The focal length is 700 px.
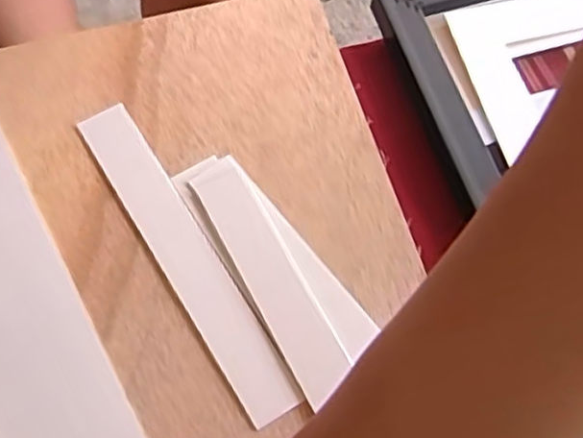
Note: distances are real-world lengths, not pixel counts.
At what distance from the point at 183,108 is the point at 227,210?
6.4cm

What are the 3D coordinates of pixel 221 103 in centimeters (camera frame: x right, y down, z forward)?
(-3.6, -6.0, 36.0)

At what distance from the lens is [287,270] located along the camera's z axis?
0.322 metres

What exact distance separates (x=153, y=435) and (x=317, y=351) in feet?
0.260

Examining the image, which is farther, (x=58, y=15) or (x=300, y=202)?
(x=58, y=15)

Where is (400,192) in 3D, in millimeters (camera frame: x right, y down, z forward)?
(54, -13, 346)

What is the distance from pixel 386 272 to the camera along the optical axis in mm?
329

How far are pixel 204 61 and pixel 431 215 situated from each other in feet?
0.473

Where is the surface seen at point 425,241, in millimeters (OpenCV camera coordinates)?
(64, 11, 334)

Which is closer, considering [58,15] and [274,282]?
[274,282]

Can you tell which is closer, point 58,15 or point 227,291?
point 227,291

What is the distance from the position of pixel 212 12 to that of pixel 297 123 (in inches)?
3.26

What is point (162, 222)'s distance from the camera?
1.087ft

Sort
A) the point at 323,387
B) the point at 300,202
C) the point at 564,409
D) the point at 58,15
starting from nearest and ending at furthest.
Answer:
the point at 564,409 < the point at 323,387 < the point at 300,202 < the point at 58,15

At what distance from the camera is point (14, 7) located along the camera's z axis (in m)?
0.558

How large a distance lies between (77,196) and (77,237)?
22 millimetres

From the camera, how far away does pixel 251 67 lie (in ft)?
1.215

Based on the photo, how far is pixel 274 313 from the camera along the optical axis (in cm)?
31.4

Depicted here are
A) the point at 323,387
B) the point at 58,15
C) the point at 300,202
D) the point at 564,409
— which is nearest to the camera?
the point at 564,409

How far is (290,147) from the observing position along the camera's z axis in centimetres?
35.2

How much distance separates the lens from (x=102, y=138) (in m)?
0.348

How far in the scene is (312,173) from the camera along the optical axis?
346 mm

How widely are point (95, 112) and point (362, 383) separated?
230mm
